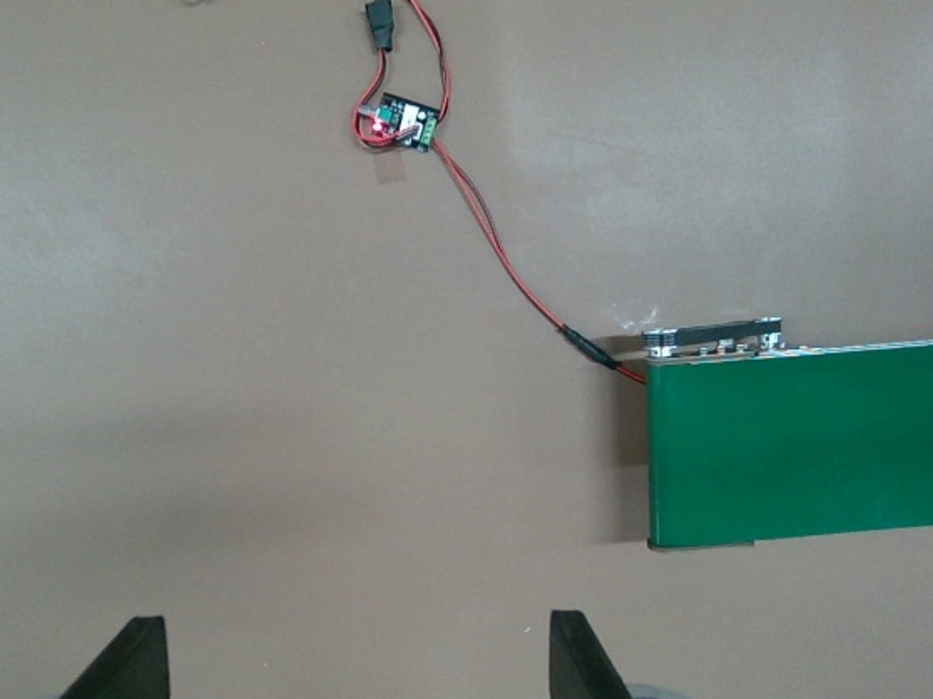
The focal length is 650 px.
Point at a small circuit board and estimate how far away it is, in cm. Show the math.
Position in the image: (400, 116)
Edge pixels: (377, 113), (434, 132)
Apparent size = √((434 - 377)² + (132 - 113)²) = 60 px
True size ≈ 4.9 cm
Depth = focal length · true size / apparent size = 650 · 4.9 / 60 = 53.1 cm
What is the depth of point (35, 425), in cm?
57.4
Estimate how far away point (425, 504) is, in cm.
58.4
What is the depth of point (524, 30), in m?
0.524
